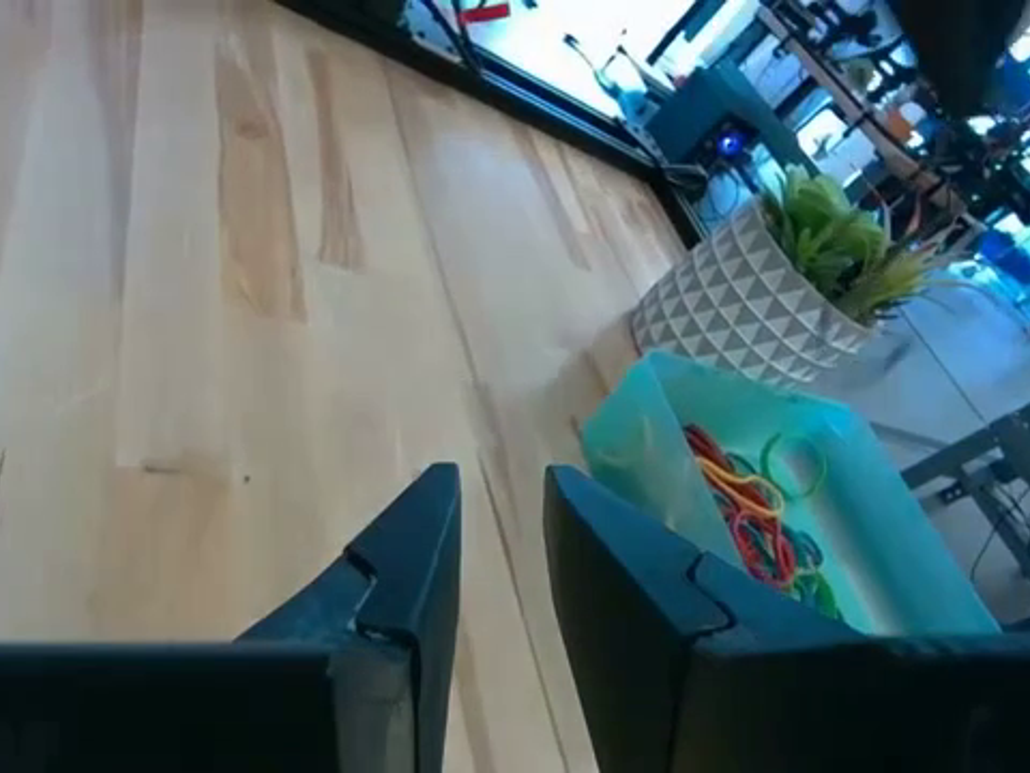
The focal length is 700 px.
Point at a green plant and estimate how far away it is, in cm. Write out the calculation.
Pixel: (867, 269)
Endpoints: (761, 204), (919, 292)
Size in the image = √((919 - 761)² + (292 - 204)²) = 181 px
Real size ≈ 11.4 cm
Distance from the camera = focal length · real size / size in the image = 700 · 11.4 / 181 = 44.1 cm
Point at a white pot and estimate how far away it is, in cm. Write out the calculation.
Pixel: (734, 312)
Endpoints: (686, 261), (791, 380)
Size in the image = √((791 - 686)² + (380 - 261)²) = 159 px
Real size ≈ 10.9 cm
Distance from the camera = focal length · real size / size in the image = 700 · 10.9 / 159 = 48.0 cm
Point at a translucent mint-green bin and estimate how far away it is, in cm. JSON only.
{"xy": [895, 578], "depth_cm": 49.3}
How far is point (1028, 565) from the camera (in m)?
2.709
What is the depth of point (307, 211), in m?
0.404
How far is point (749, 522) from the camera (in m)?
0.403
